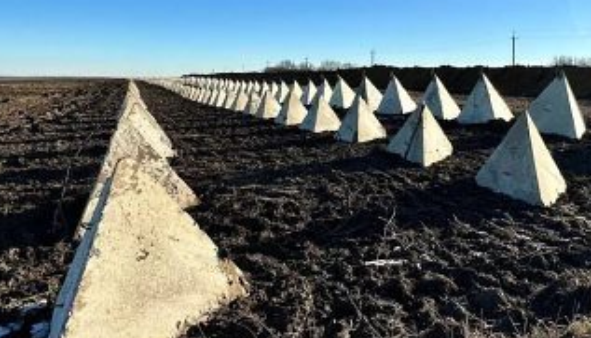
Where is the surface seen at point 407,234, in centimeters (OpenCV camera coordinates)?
(134, 73, 612)

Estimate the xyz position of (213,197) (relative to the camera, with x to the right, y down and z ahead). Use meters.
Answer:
(-1.23, 0.37, 8.33)

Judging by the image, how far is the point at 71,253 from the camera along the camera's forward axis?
5995 millimetres

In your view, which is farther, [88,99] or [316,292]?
[88,99]

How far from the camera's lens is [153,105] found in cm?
3194

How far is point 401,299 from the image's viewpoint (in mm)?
4566

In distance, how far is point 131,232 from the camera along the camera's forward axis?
3.82 m

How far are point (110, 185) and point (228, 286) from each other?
4.24ft

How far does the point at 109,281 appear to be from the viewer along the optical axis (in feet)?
12.0

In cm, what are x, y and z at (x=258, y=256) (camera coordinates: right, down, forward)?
(-35, 86, 563)

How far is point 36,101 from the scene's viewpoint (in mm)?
34925

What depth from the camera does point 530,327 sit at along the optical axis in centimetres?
394

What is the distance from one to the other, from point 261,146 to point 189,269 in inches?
345

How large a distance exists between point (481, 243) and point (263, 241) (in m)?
2.46

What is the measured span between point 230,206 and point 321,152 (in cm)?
430

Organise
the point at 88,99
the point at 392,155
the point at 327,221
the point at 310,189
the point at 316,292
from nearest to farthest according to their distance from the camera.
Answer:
the point at 316,292 < the point at 327,221 < the point at 310,189 < the point at 392,155 < the point at 88,99

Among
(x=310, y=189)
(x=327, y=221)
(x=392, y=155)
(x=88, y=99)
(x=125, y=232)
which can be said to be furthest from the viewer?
(x=88, y=99)

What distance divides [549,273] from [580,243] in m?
1.10

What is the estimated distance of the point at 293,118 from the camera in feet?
51.9

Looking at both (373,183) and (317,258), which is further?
(373,183)

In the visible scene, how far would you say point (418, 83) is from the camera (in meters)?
50.3

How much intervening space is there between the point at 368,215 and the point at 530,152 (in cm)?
261

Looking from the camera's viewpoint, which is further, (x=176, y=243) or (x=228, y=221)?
(x=228, y=221)
